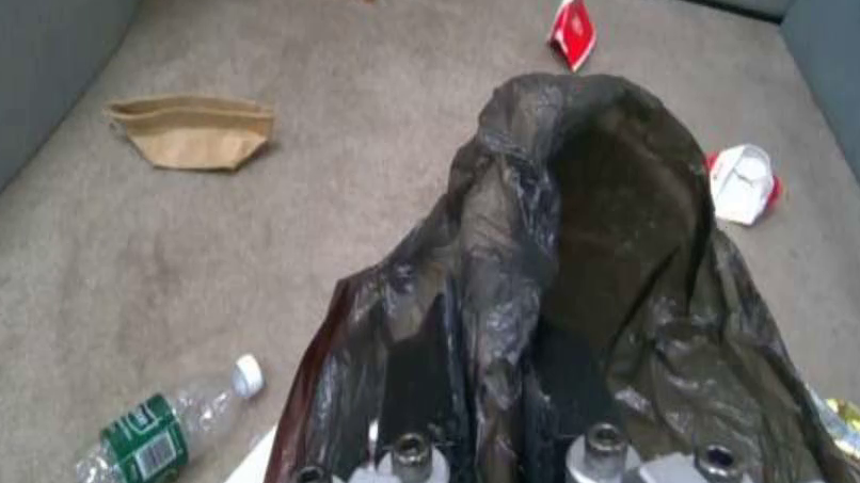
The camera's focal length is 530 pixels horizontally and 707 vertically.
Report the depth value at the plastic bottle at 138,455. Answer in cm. 46.6 cm
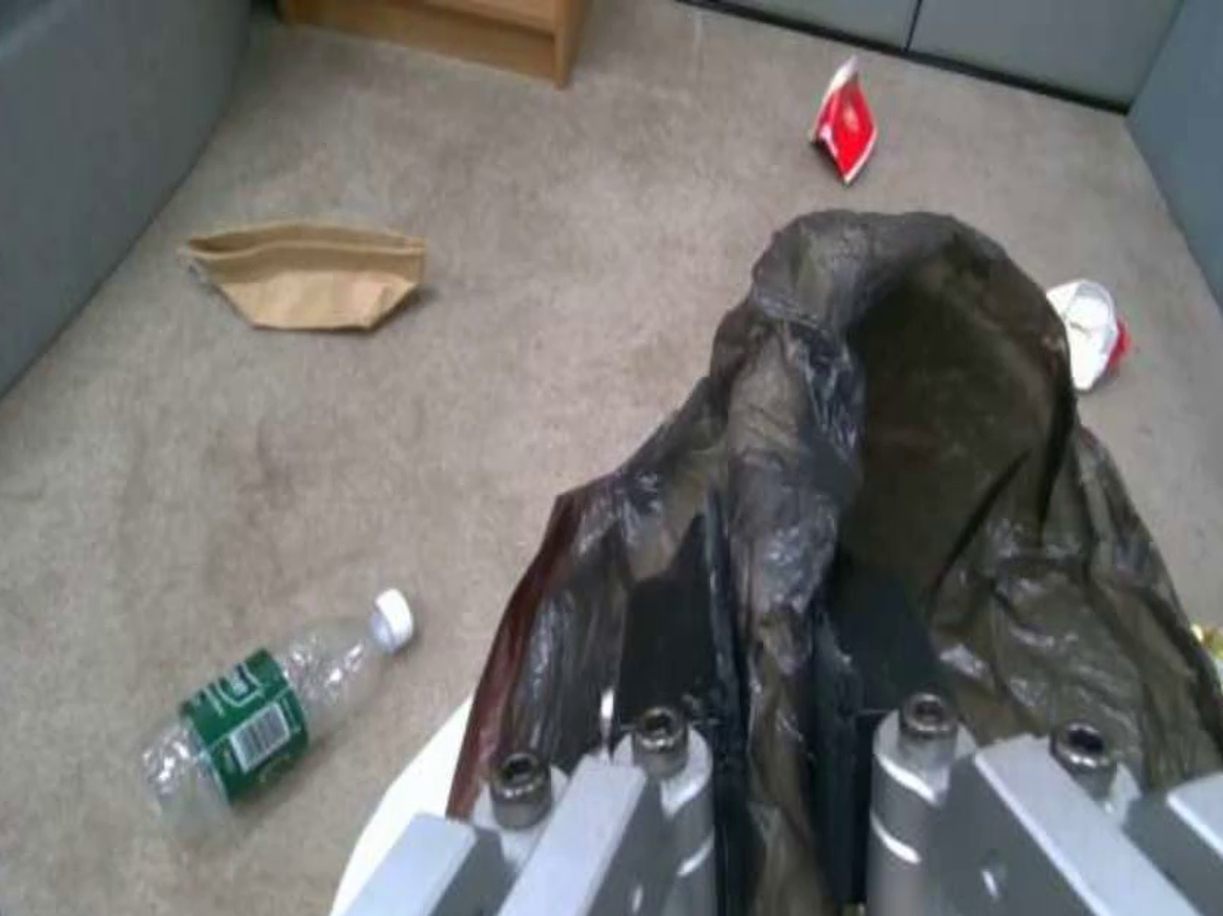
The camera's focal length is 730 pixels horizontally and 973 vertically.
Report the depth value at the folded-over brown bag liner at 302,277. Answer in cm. 72.1 cm
